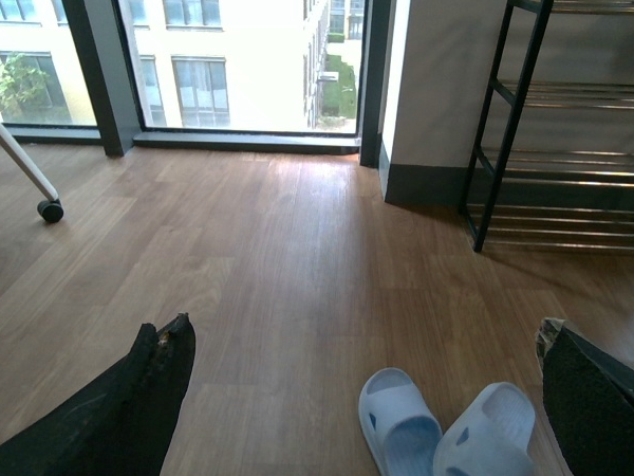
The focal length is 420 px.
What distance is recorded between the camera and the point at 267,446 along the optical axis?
22.96 inches

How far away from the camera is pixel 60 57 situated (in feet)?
5.103

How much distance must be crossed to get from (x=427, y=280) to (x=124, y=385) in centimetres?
84.2

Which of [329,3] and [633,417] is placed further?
[329,3]

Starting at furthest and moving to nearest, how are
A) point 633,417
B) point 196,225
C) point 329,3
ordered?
point 329,3 → point 196,225 → point 633,417

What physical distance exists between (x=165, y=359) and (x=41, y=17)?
1870mm

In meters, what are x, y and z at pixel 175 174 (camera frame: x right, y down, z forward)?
(-0.452, -0.205, 1.358)

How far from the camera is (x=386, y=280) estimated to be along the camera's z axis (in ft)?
2.869

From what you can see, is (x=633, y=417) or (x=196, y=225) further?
(x=196, y=225)

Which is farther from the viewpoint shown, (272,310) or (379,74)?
(379,74)

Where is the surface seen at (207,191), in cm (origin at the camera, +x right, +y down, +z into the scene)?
(-32.0, -13.5, 124.3)

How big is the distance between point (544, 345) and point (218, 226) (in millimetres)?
1023

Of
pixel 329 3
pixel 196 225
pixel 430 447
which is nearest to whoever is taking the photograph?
pixel 430 447

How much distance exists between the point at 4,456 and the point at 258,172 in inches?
52.13

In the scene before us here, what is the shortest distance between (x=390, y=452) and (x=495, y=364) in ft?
0.894

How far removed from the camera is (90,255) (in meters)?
0.966

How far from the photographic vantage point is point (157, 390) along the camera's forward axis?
8.1 centimetres

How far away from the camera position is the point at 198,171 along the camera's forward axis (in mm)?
1373

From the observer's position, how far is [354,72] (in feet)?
5.076

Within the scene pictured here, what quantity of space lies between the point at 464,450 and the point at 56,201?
1.109m

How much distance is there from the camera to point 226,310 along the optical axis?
0.802 metres

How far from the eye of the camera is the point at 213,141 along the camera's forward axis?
1542mm

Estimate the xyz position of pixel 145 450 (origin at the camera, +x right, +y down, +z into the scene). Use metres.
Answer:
(-0.032, 0.039, 0.077)
